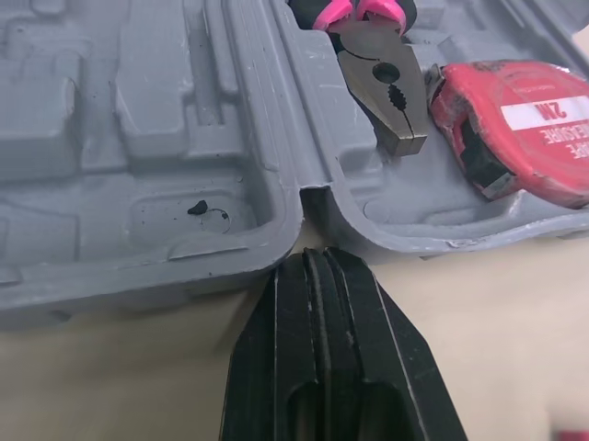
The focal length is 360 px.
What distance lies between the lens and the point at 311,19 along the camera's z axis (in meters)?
0.126

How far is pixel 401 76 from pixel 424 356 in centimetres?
9.2

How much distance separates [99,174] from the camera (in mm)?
93

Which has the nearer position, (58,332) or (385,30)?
(58,332)

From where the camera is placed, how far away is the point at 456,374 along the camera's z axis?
0.316 ft

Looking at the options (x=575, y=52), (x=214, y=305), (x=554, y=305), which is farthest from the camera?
(x=575, y=52)

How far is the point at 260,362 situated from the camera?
2.46 inches

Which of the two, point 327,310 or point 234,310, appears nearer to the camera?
point 327,310

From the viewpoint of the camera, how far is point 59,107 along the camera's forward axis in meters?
0.090

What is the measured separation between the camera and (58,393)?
0.077m

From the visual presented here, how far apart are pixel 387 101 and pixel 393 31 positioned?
0.036 meters

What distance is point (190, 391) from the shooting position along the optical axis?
8.2 cm

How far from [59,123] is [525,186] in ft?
0.423

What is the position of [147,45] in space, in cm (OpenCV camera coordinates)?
(-4.5, -5.3, 10.8)

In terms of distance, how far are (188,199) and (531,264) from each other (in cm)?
11.1

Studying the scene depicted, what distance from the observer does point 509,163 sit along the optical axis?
10.7cm

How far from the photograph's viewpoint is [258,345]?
0.067 metres

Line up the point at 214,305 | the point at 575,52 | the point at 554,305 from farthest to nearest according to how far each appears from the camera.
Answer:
the point at 575,52
the point at 554,305
the point at 214,305

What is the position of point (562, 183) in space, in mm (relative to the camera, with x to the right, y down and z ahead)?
(78, -11, 104)

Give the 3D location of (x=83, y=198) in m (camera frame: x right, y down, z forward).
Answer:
(-0.053, -0.006, 0.089)

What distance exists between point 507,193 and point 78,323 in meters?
0.124

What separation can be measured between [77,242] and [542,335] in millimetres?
131

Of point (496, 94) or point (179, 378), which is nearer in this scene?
point (179, 378)
